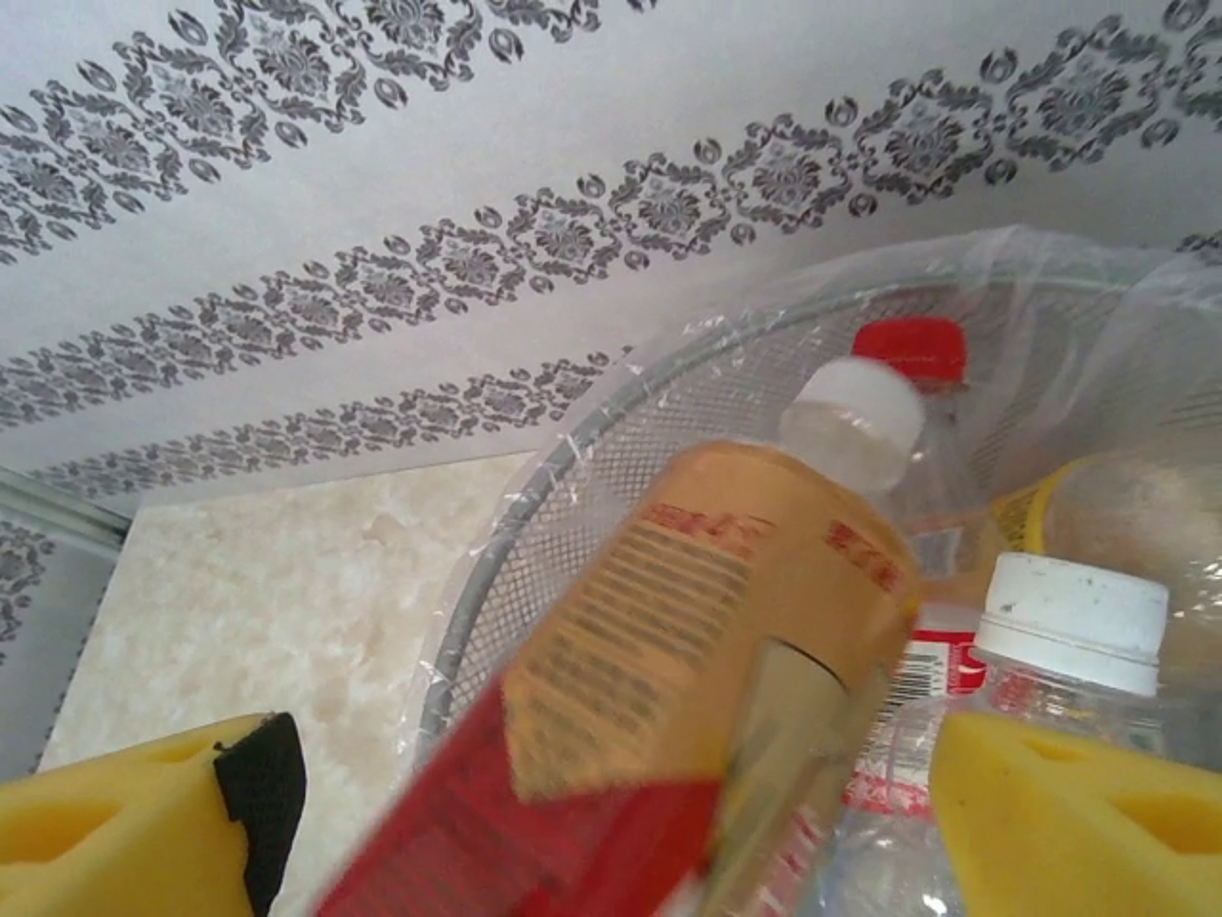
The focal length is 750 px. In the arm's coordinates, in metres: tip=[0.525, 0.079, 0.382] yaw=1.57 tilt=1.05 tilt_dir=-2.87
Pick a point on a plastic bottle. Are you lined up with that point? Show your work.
Plastic bottle: pixel (1093, 616)
Spot straight below the gripper: (703, 784)
Offset right in the picture ≈ 0.067 m
Offset up in the picture ≈ 0.031 m
Picture right, in the arm's axes = (cos(yaw), sin(yaw)) = (cos(1.57), sin(1.57)) = (0.001, 1.000)
Picture up, in the arm's axes = (-sin(yaw), cos(yaw)) = (-1.000, 0.001)
Move = offset right · picture right + offset up · picture up = 0.067 · (0.001, 1.000) + 0.031 · (-1.000, 0.001) = (-0.031, 0.067) m
New position = tip + move = (0.525, 0.079) + (-0.031, 0.067) = (0.494, 0.146) m
Length of the move = √((-0.031)² + 0.067²) = 0.074 m
Lined up (within 0.02 m)? 0.074 ≥ 0.02, so no
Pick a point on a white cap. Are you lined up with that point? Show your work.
White cap: pixel (863, 386)
Spot straight below the gripper: (703, 784)
Offset right in the picture ≈ 0.036 m
Offset up in the picture ≈ 0.082 m
Picture right, in the arm's axes = (cos(yaw), sin(yaw)) = (cos(1.57), sin(1.57)) = (0.001, 1.000)
Picture up, in the arm's axes = (-sin(yaw), cos(yaw)) = (-1.000, 0.001)
Move = offset right · picture right + offset up · picture up = 0.036 · (0.001, 1.000) + 0.082 · (-1.000, 0.001) = (-0.082, 0.036) m
New position = tip + move = (0.525, 0.079) + (-0.082, 0.036) = (0.443, 0.115) m
Length of the move = √((-0.082)² + 0.036²) = 0.090 m
Lined up (within 0.02 m)? 0.090 ≥ 0.02, so no
